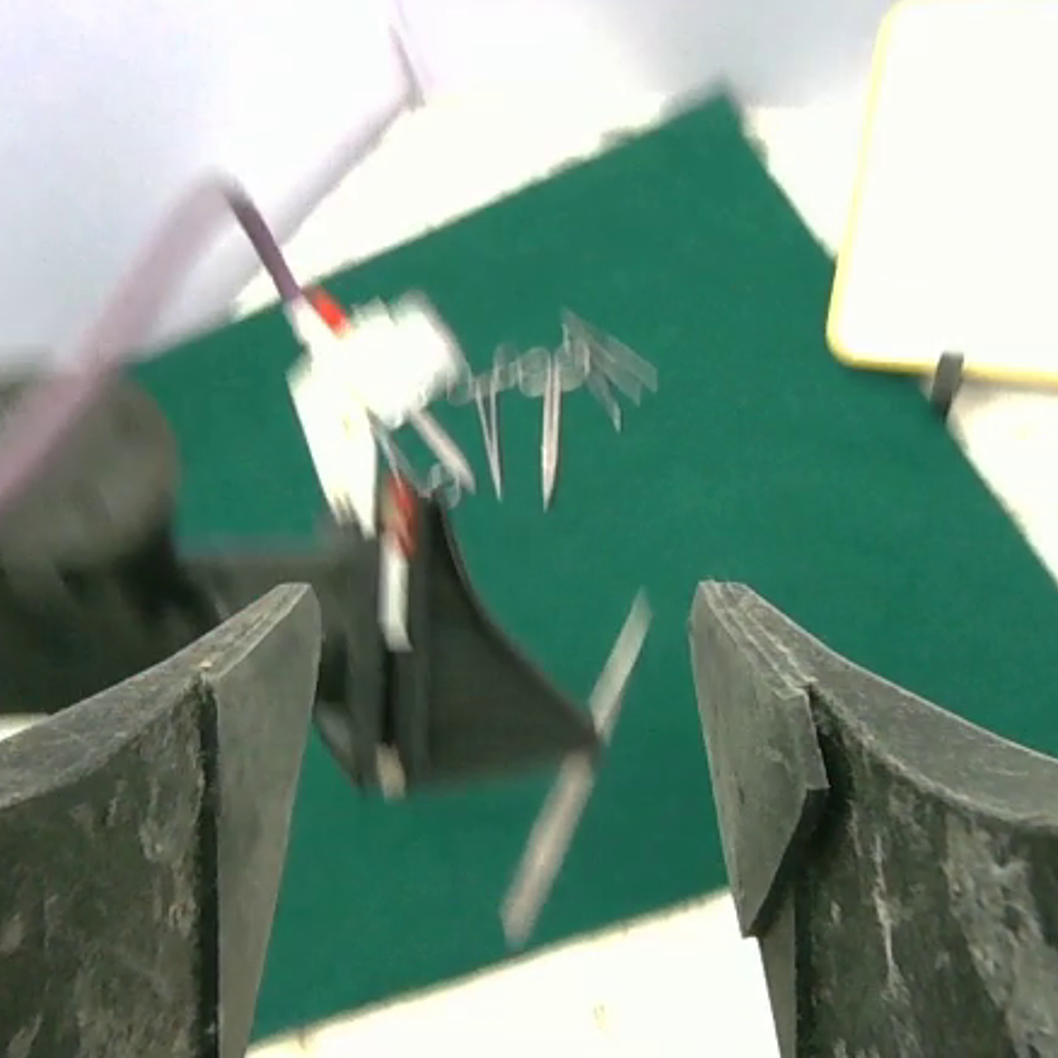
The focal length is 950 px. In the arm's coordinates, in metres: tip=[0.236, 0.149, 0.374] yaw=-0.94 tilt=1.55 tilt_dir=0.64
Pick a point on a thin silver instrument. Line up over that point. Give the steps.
Thin silver instrument: pixel (556, 822)
Where the gripper would land: (805, 999)
Error right in the image ≈ -0.114 m
Error up in the image ≈ 0.092 m
Image right, in the arm's axes = (cos(yaw), sin(yaw)) = (cos(-0.94), sin(-0.94)) = (0.590, -0.808)
Image up, in the arm's axes = (-sin(yaw), cos(yaw)) = (0.808, 0.590)
Move = error right × image right + error up × image up = -0.114 × (0.590, -0.808) + 0.092 × (0.808, 0.590) = (0.007, 0.146) m
New position = tip + move = (0.236, 0.149) + (0.007, 0.146) = (0.243, 0.295) m
Length of the move = √(0.007² + 0.146²) = 0.146 m
Lined up to begin with (within 0.02 m)? 0.146 ≥ 0.02, so no
